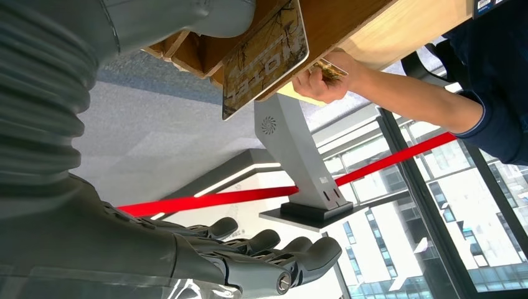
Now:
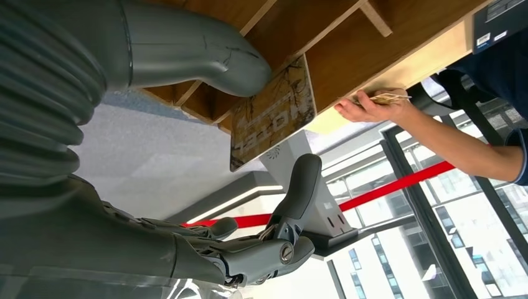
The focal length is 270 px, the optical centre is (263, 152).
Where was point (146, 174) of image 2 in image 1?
[142, 152]
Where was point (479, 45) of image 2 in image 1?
[479, 9]
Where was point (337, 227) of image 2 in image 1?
[333, 201]
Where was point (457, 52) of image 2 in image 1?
[456, 17]
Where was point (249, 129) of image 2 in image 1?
[241, 77]
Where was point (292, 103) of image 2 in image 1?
[285, 45]
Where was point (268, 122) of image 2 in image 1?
[260, 67]
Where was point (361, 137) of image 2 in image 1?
[357, 114]
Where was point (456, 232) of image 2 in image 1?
[448, 206]
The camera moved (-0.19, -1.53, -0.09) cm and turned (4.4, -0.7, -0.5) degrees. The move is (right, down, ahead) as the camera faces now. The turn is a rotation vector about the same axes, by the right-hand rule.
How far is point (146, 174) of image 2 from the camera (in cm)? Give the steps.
Same point in image 1: (142, 152)
Lens distortion: small
Corrected for the turn = (142, 152) rotated by (-4.4, 0.7, 0.5) degrees = (146, 172)
Parallax in y = 172 − 174 = -2 px, too small to triangulate
Depth by eye ≈ 250.1 cm
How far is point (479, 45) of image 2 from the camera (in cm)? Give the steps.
Same point in image 1: (479, 9)
Lens distortion: small
Corrected for the turn = (479, 9) rotated by (-4.4, 0.7, 0.5) degrees = (478, 35)
Parallax in y = 35 − 45 = -10 px
Pixels from centre = 35 − 152 = -117 px
Depth = (focal length × move down − pixels from centre × move ahead) / parallax = (270 × (-1.53) − (-117) × (-0.09)) / (-10) = (-413.1 − 10.53) / (-10) = -423.63 / (-10) = 42.4 cm
